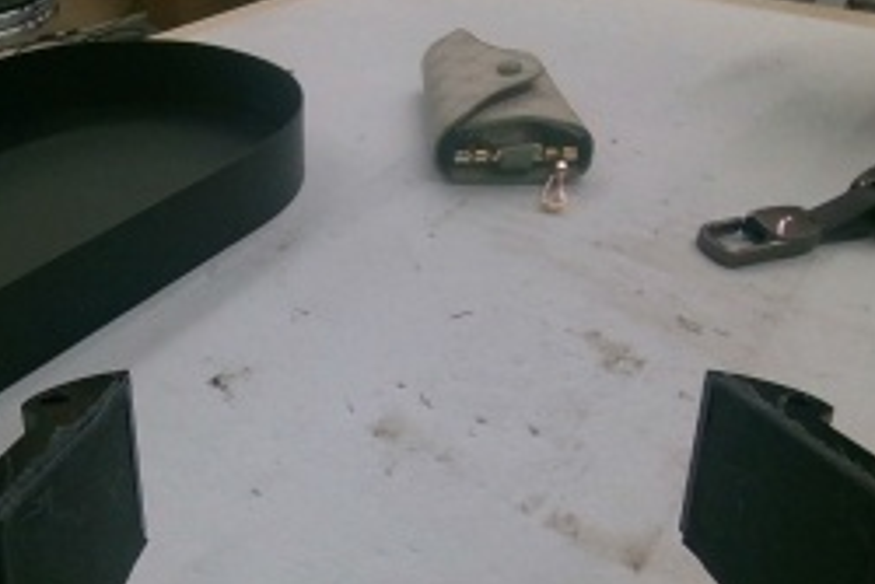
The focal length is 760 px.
Width across the key pouch at (509, 131), please.
[1] 97mm
[2] 51mm
[3] 183mm
2
Find the distance between the key pouch at (509, 131) and the camera.
[1] 882mm
[2] 509mm
[3] 294mm
[4] 170mm
3
